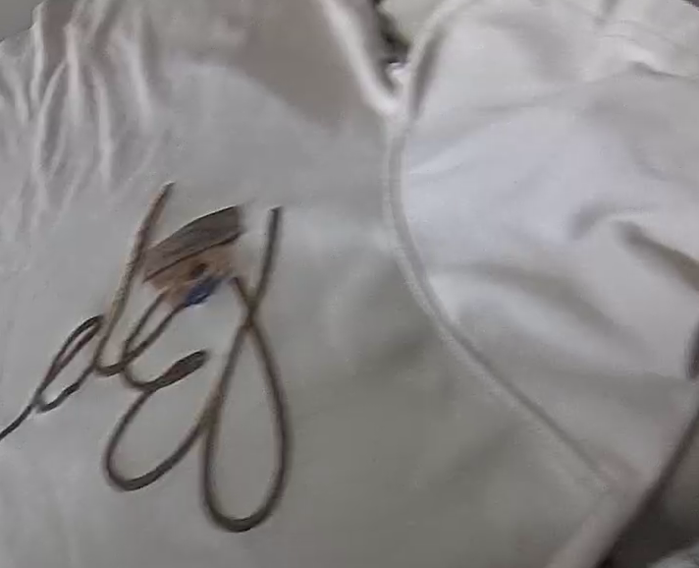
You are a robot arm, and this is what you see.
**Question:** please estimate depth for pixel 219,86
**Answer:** From where the picture was taken, pixel 219,86 is about 38.0 centimeters away.

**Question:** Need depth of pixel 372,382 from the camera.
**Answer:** The camera depth at pixel 372,382 is 22.9 centimeters.

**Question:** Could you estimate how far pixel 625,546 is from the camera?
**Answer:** Seen from the camera, pixel 625,546 lies at a depth of 17.4 centimeters.

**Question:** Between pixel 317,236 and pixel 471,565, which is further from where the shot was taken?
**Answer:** Of pixel 471,565 and pixel 317,236, the one farther from the camera is pixel 317,236.

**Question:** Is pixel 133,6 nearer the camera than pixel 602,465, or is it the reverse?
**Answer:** Comparing pixel 133,6 with pixel 602,465, the nearer to the camera is pixel 602,465.

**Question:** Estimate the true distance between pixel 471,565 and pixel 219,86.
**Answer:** Straight-line distance, pixel 471,565 to pixel 219,86: 28.5 centimeters.

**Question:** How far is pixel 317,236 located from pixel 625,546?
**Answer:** Measured point to point, pixel 317,236 and pixel 625,546 are 15.8 centimeters apart.

